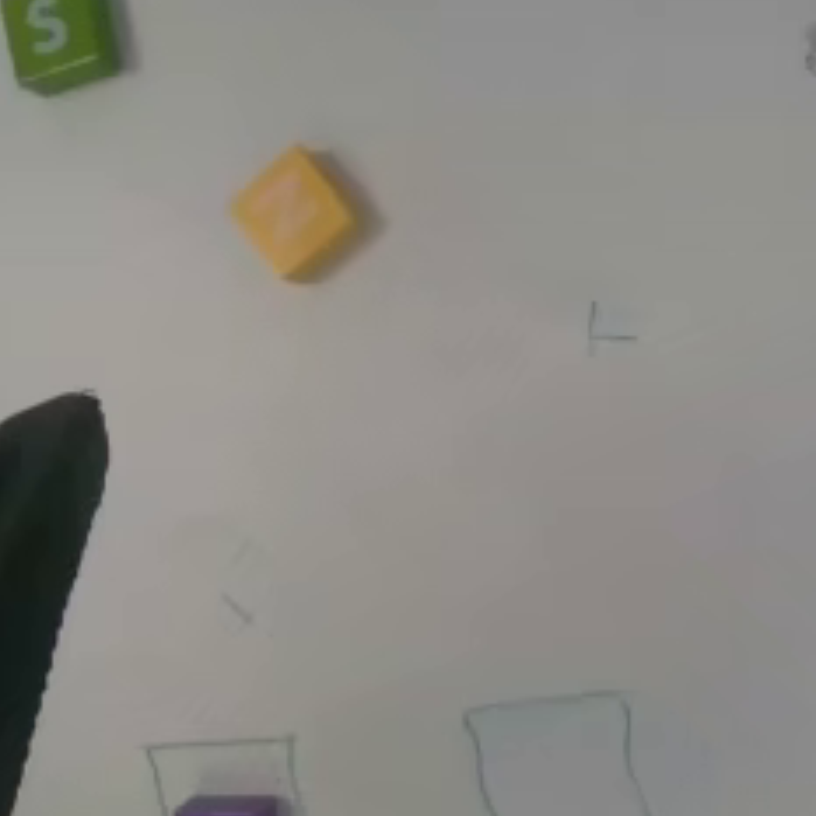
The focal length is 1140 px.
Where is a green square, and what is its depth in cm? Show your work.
Pixel: (57, 12)
Edge pixels: (9, 45), (111, 22)
Span in the image = √((111 − 9)² + (45 − 22)²) = 105 px
Physical span ≈ 3.3 cm
Depth = focal length × physical span / span in the image = 1140 × 3.3 / 105 = 35.8 cm
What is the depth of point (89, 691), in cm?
38.5
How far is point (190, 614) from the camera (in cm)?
37.5
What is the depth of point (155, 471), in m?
0.374
